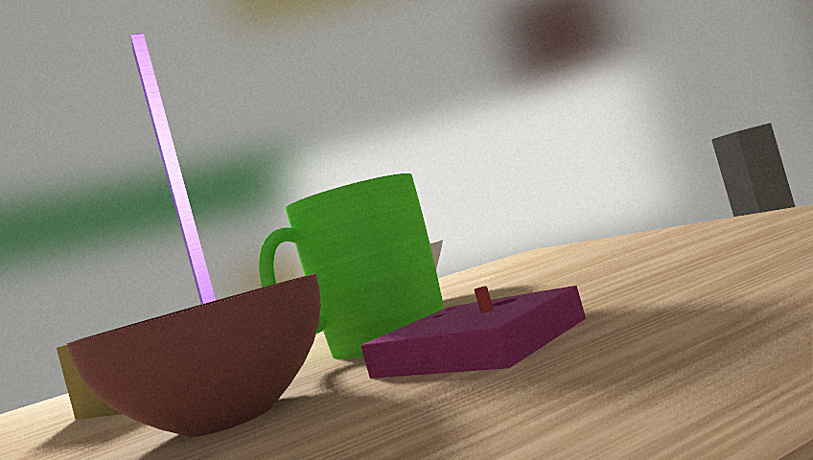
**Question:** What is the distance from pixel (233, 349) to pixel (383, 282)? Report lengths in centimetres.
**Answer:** roughly 14.6 cm

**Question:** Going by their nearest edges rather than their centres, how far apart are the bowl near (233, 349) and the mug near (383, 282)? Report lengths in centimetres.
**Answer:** roughly 1.6 cm

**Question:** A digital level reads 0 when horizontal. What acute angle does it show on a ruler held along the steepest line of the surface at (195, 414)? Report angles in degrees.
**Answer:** roughly 42 degrees

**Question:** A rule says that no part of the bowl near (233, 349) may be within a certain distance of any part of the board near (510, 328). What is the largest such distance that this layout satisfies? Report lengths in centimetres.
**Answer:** roughly 2.5 cm

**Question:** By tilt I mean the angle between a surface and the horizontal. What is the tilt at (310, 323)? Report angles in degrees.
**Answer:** roughly 68 degrees

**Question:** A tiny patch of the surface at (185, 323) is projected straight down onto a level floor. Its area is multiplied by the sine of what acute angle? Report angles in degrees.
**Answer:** roughly 3 degrees

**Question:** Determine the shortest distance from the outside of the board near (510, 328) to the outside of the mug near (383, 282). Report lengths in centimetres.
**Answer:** roughly 2.8 cm

